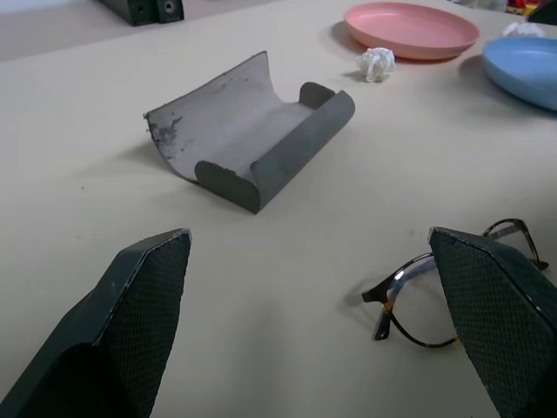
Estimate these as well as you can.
How far away from the viewer does the spot at pixel (339,71) sit? -> 42.0cm
Between the spot at pixel (139,396) and the spot at pixel (414,345), what's closest to the camera? -> the spot at pixel (139,396)
How far off is the spot at pixel (224,149) from whoever took this picture? -> 28.9cm
does the spot at pixel (107,274) sit closer to the lens than the spot at pixel (217,80) does
Reply YES or NO. -> YES
depth of the spot at pixel (499,276) -> 6.9cm
What is the Euclidean distance between the spot at pixel (224,149) and the spot at pixel (107,274)? -> 23.0cm
Kindly provide the distance between the spot at pixel (339,71) and the spot at pixel (499,276). -> 39.7cm
